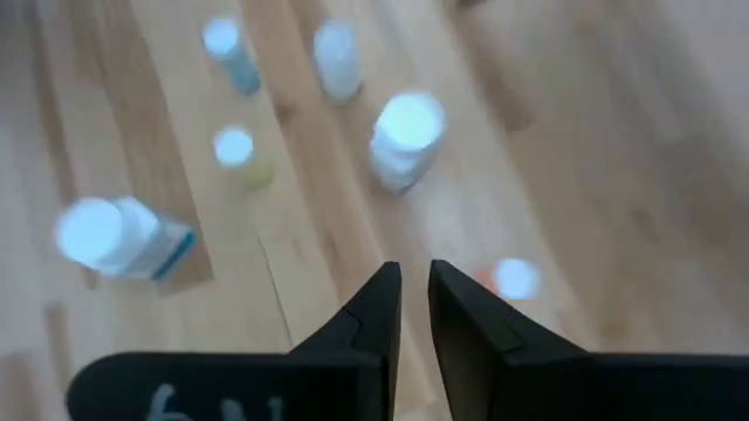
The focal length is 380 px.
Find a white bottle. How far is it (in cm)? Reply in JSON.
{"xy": [123, 240], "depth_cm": 23.0}
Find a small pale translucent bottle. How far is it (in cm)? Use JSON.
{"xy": [238, 157], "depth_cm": 26.1}
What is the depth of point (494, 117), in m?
0.335
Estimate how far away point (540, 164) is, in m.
0.325
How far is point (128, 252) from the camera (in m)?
0.239
